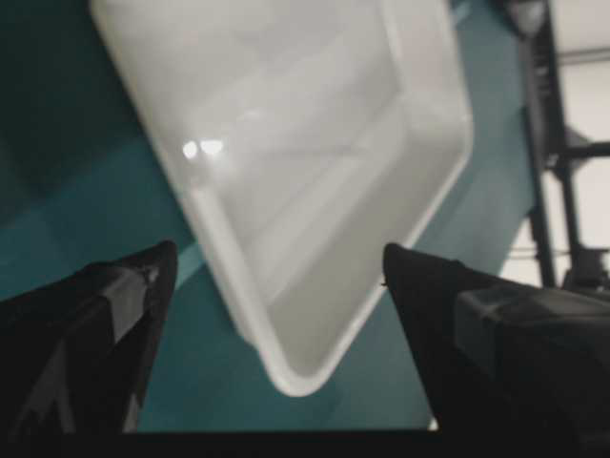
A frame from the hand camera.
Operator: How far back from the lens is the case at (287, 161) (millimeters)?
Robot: 325 millimeters
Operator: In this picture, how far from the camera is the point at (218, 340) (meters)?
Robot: 0.289 meters
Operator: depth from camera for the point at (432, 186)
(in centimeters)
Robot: 40.8 centimeters
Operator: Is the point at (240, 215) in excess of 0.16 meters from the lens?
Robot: yes
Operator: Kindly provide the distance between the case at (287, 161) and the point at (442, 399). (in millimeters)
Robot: 208 millimeters
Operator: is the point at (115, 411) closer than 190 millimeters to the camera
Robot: yes
